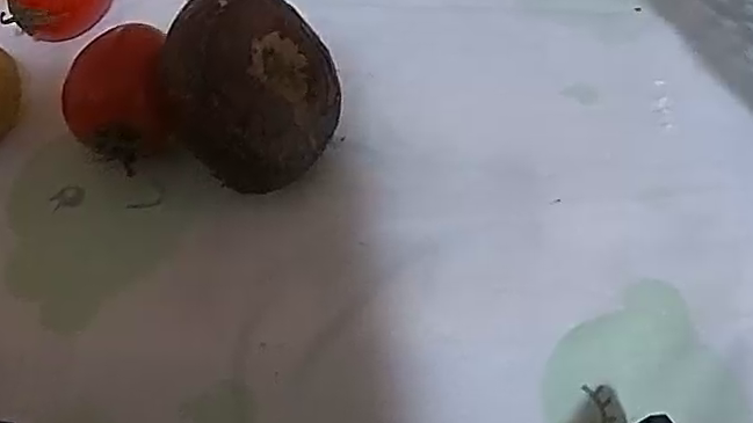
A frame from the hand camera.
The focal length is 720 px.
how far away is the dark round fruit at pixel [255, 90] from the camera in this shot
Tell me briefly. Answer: The dark round fruit at pixel [255, 90] appears at a camera distance of 12.9cm.
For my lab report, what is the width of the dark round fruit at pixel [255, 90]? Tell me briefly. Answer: Measured across, the dark round fruit at pixel [255, 90] comes to 4.0cm.
